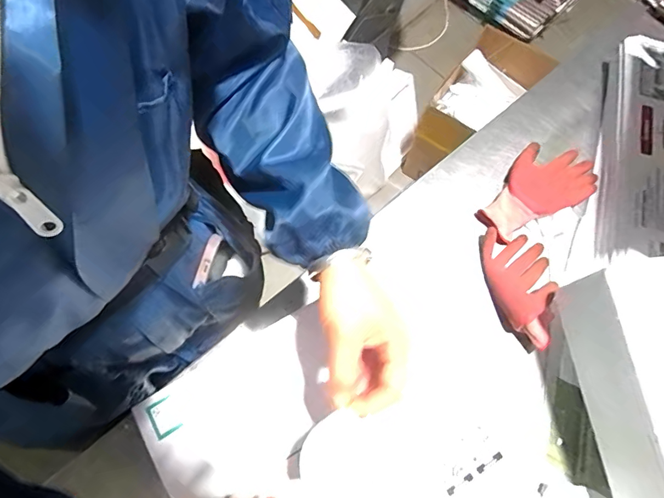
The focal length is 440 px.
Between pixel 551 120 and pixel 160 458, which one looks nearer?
pixel 160 458

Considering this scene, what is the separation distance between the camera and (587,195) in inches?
26.20

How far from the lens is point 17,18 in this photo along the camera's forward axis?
147mm

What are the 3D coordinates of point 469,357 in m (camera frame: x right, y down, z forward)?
(0.199, 0.158, 0.637)

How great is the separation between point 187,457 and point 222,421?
0.144 ft

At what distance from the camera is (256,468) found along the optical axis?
16.32 inches

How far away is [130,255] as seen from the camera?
30.0cm

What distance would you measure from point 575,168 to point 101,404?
2.367 feet

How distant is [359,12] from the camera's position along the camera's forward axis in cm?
124.3

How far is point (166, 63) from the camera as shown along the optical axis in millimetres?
260

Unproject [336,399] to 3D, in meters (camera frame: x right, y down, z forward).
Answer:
(0.004, 0.110, 0.321)

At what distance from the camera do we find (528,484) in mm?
557

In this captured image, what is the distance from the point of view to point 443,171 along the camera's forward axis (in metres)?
0.690

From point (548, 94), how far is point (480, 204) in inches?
10.16

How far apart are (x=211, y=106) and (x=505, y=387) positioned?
522 mm

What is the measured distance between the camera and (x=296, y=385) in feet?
1.436

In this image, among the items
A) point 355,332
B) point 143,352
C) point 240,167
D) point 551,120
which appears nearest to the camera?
point 355,332

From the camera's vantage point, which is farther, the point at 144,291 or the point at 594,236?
the point at 594,236

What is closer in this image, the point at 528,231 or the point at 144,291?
the point at 144,291

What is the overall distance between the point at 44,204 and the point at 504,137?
692 mm

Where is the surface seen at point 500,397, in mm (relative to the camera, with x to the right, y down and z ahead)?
(233, 205, 604)

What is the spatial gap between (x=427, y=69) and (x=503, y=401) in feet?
4.513

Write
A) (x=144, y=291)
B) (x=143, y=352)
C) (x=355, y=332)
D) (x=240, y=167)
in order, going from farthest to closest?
(x=143, y=352) → (x=144, y=291) → (x=240, y=167) → (x=355, y=332)
